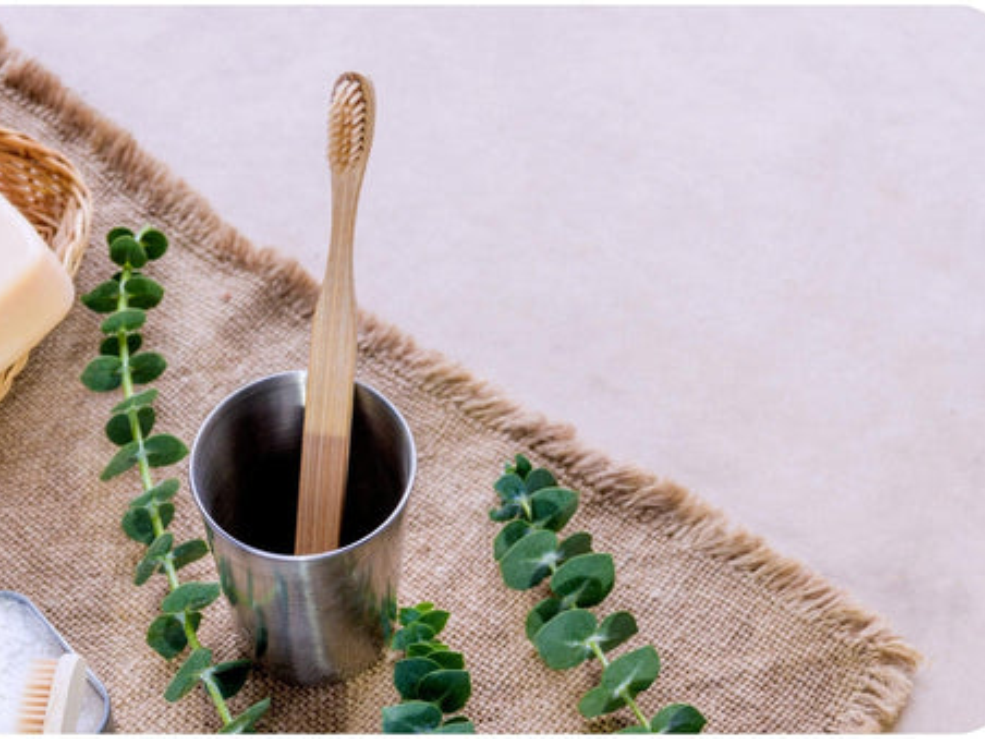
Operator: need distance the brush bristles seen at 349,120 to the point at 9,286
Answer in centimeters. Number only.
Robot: 21.8
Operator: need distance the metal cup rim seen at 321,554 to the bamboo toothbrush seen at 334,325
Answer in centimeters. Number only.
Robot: 6.9
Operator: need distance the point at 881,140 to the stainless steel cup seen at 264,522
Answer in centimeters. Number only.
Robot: 41.4
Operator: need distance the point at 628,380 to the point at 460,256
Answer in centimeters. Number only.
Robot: 10.5
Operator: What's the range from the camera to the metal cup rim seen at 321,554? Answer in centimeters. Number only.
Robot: 59.9
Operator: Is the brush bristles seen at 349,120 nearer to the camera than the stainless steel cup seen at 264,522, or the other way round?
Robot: brush bristles
